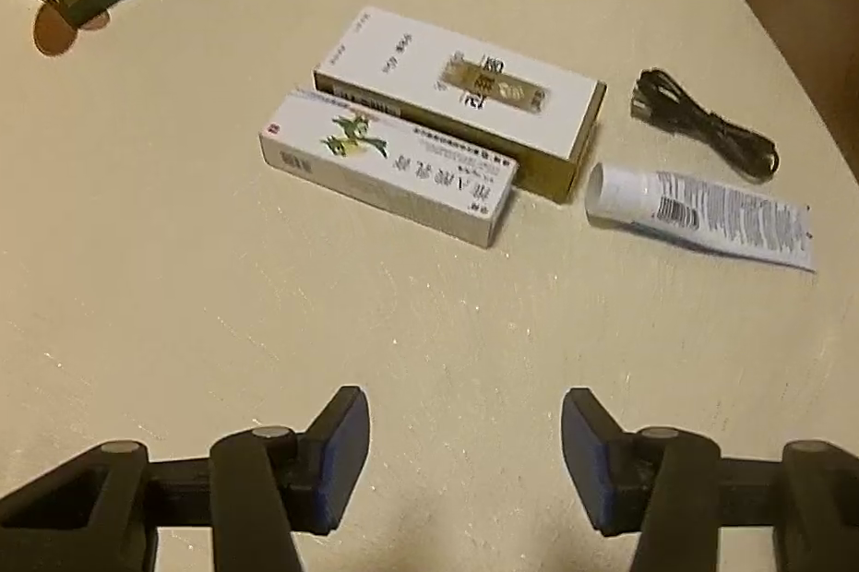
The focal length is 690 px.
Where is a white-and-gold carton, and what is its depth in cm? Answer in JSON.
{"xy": [460, 97], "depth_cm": 34.5}
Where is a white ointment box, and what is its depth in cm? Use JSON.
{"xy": [391, 171], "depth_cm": 33.3}
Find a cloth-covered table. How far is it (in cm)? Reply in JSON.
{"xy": [27, 240], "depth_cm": 32.5}
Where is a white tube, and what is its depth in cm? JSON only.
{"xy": [705, 208], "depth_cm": 35.3}
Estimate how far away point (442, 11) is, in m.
0.430
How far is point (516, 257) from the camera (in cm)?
34.5
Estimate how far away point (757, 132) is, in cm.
37.6
